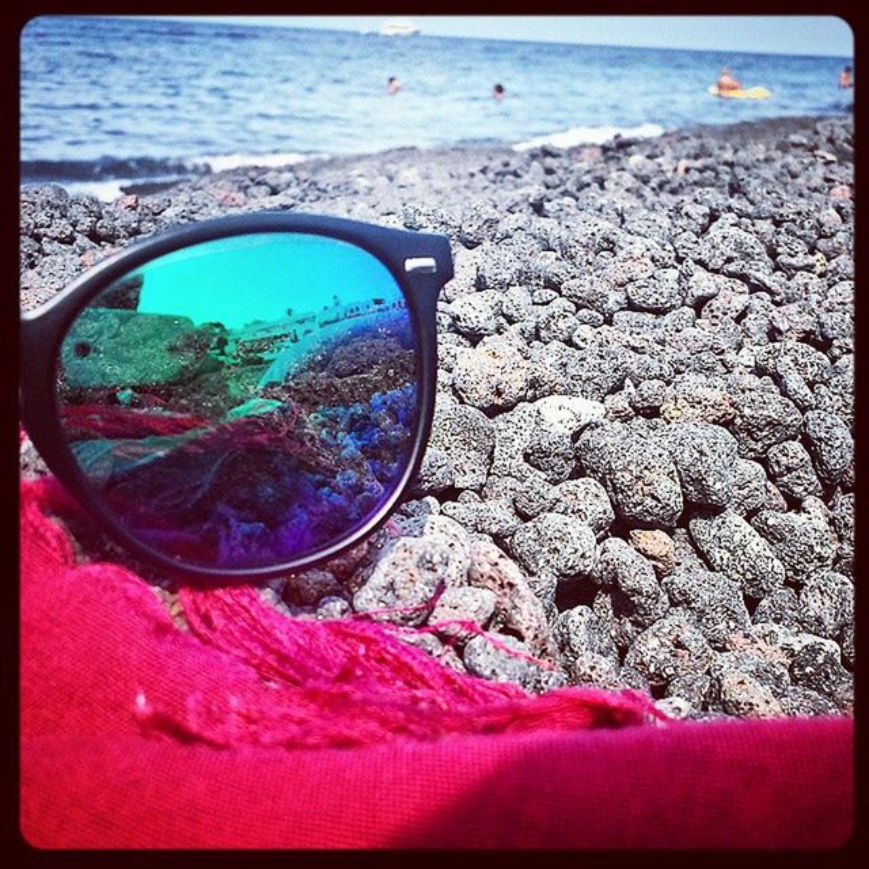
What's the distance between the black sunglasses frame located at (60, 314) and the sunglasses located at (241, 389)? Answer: roughly 30mm
